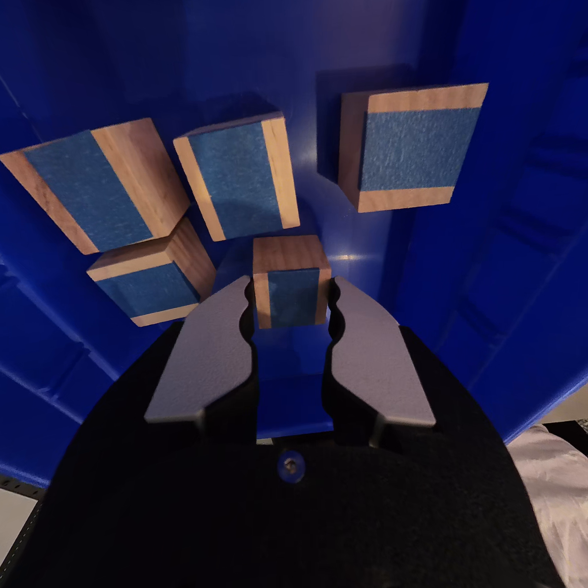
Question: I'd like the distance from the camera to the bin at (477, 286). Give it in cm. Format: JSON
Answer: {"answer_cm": 11.4}

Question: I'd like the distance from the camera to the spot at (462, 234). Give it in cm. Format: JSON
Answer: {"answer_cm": 11.6}

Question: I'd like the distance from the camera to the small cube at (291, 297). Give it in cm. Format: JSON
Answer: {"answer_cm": 11.7}

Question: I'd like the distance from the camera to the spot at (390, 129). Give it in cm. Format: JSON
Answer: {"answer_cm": 8.5}

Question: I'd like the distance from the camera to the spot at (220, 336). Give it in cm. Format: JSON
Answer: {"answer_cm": 8.6}

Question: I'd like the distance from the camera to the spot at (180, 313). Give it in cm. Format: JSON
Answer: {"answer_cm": 13.0}

